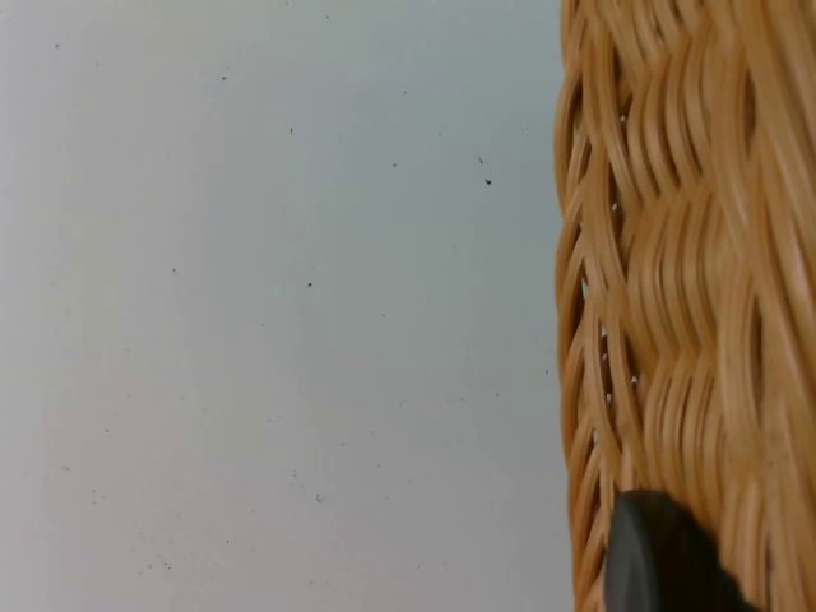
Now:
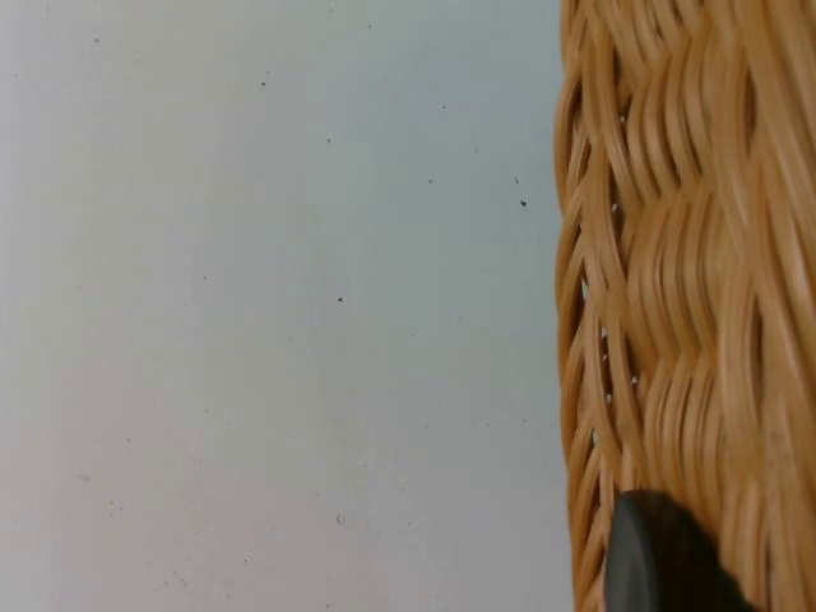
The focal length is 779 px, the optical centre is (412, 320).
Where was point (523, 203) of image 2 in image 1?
[488, 182]
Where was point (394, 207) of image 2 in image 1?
[361, 194]
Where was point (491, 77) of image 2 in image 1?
[454, 62]
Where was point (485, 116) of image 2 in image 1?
[449, 102]
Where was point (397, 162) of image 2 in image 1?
[362, 151]
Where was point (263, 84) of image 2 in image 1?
[226, 80]
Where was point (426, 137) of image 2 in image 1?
[391, 124]
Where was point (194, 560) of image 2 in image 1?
[176, 543]
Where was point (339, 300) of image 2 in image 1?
[309, 285]
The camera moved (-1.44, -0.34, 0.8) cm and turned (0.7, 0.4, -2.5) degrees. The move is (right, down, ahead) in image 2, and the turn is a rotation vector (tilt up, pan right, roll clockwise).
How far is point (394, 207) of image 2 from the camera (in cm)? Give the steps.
Same point in image 1: (361, 194)
Lens distortion: small
With the camera's turn undone = (361, 194) rotated by (-0.7, -0.4, 2.5) degrees = (361, 201)
Shift in x = 361 - 394 = -33 px
Pixels from centre = 361 - 412 = -51 px
Depth = (focal length * move right - pixels from centre * move ahead) / shift = (779 * (-1.44) - (-51) * 0.8) / (-33) = (-1121.76 - (-40.8)) / (-33) = -1080.96 / (-33) = 32.8 cm
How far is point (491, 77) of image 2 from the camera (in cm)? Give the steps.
Same point in image 1: (454, 62)
Lens distortion: small
With the camera's turn undone = (454, 62) rotated by (-0.7, -0.4, 2.5) degrees = (459, 75)
Shift in x = 459 - 491 = -32 px
Pixels from centre = 459 - 412 = 47 px
Depth = (focal length * move right - pixels from centre * move ahead) / shift = (779 * (-1.44) - 47 * 0.8) / (-32) = (-1121.76 - 37.6) / (-32) = -1159.36 / (-32) = 36.2 cm
